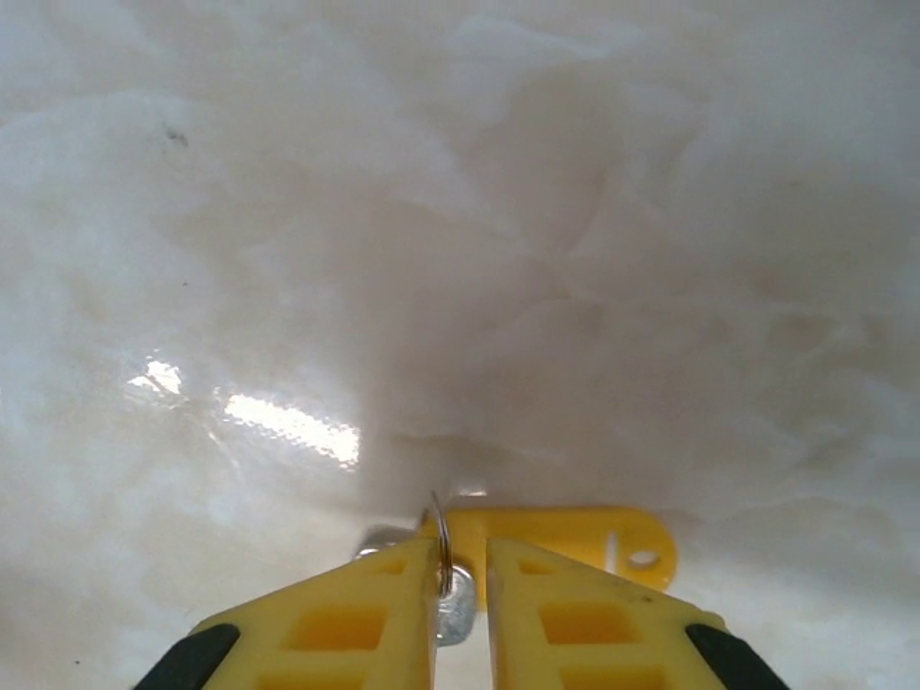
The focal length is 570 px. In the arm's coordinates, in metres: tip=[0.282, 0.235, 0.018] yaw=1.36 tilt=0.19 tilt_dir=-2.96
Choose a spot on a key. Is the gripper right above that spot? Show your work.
Key: pixel (457, 611)
Spot straight below the gripper: (467, 531)
Gap right in the picture: about -0.001 m
Gap up in the picture: about -0.018 m
Picture right, in the arm's axes = (cos(yaw), sin(yaw)) = (cos(1.36), sin(1.36)) = (0.209, 0.978)
Picture up, in the arm's axes = (-sin(yaw), cos(yaw)) = (-0.978, 0.209)
Move = gap right * picture right + gap up * picture up = -0.001 * (0.209, 0.978) + (-0.018) * (-0.978, 0.209) = (0.017, -0.005) m
Goal = tip + move = (0.282, 0.235) + (0.017, -0.005) = (0.299, 0.230) m
Length of the move = sqrt(0.017^2 + (-0.005)^2) = 0.018 m
Lined up (within 0.02 m)? 0.018 < 0.02, so yes
